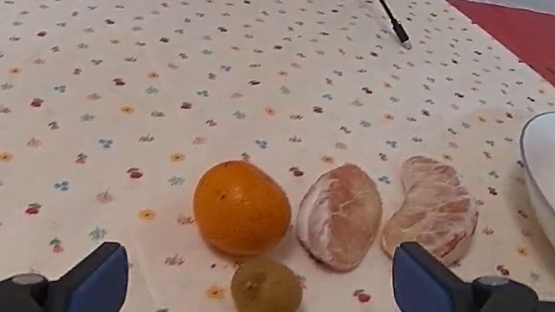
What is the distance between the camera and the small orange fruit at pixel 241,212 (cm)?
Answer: 23.1 cm
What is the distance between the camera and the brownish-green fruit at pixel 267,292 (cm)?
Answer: 21.0 cm
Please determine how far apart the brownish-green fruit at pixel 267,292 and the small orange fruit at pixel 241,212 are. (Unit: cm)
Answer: 3.7 cm
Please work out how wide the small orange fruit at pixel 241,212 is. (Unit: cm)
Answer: 4.3 cm
